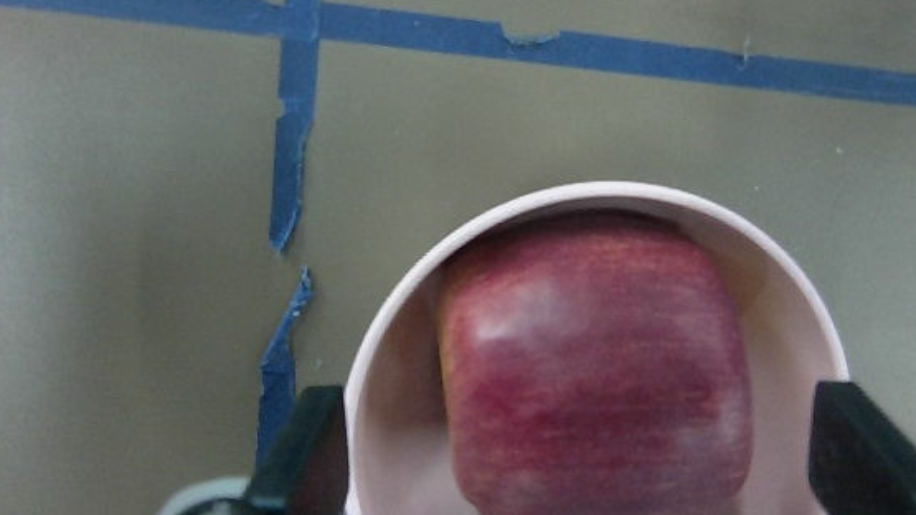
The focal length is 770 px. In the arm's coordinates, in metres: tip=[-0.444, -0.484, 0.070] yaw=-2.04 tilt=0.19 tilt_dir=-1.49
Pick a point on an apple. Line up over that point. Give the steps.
Apple: pixel (596, 370)
Where the gripper would land: (567, 397)
Error right in the picture ≈ 0.006 m
Error up in the picture ≈ 0.005 m
Picture right, in the arm's axes = (cos(yaw), sin(yaw)) = (cos(-2.04), sin(-2.04)) = (-0.452, -0.892)
Picture up, in the arm's axes = (-sin(yaw), cos(yaw)) = (0.892, -0.452)
Move = error right * picture right + error up * picture up = 0.006 * (-0.452, -0.892) + 0.005 * (0.892, -0.452) = (0.002, -0.008) m
Target = tip + move = (-0.444, -0.484) + (0.002, -0.008) = (-0.442, -0.492) m
Distance to move = sqrt(0.002^2 + (-0.008)^2) = 0.008 m
Lined up before moving (within 0.02 m)? 0.008 < 0.02, so yes
